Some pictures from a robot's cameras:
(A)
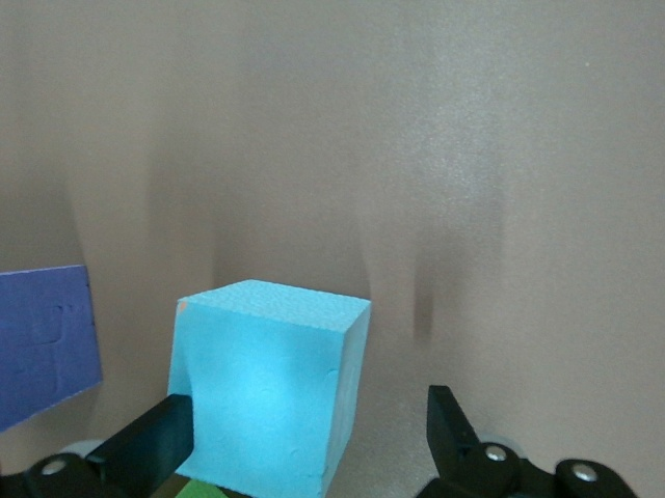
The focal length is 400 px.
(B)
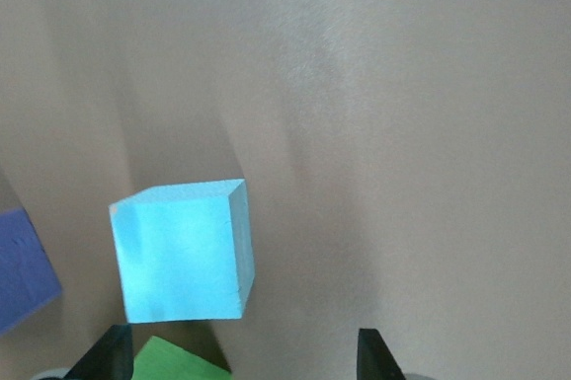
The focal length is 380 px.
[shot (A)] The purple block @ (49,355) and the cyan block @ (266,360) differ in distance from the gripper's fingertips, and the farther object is the purple block.
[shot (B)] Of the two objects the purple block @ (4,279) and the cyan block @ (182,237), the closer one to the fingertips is the cyan block.
